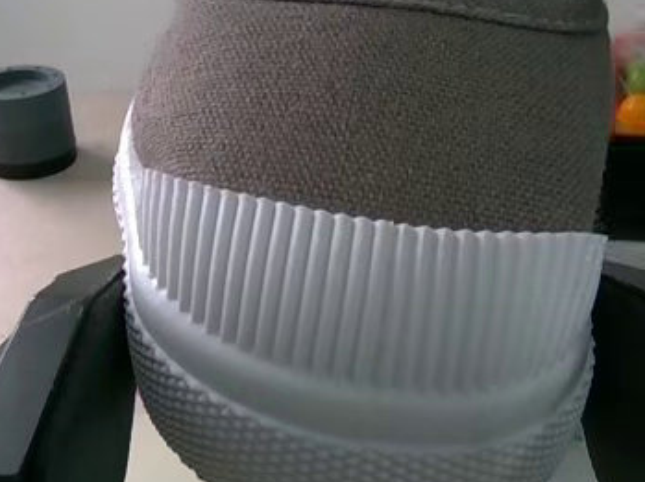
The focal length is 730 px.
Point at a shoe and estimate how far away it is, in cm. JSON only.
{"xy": [357, 176], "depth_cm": 6.8}
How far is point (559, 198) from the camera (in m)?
0.072
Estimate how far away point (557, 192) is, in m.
0.072
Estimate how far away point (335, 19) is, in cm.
7.4
